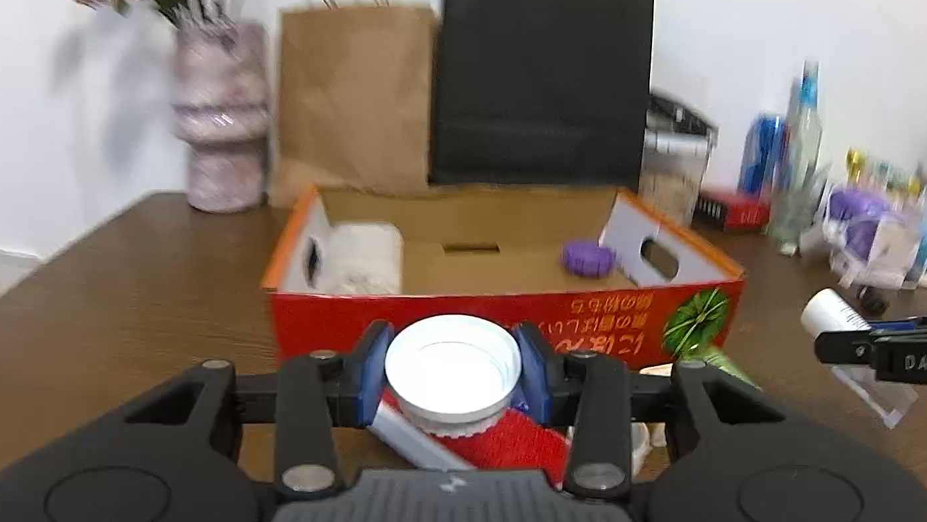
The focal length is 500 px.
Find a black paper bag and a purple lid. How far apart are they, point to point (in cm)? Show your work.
Black paper bag: pixel (541, 85), depth ≈ 55.0 cm
Purple lid: pixel (584, 259), depth ≈ 46.4 cm
Difference in the image plane ≈ 19.2 cm
Depth difference = 55.0 - 46.4 = 8.6 cm
Straight-line distance = √(difference in the image plane² + depth difference²) = √(19.2² + 8.6²) = 21.0 cm
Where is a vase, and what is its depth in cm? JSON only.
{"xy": [220, 91], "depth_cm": 52.6}
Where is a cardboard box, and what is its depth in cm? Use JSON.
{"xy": [482, 252], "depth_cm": 51.2}
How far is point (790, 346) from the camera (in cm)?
34.4
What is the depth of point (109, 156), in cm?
65.9
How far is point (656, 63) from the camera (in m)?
0.650
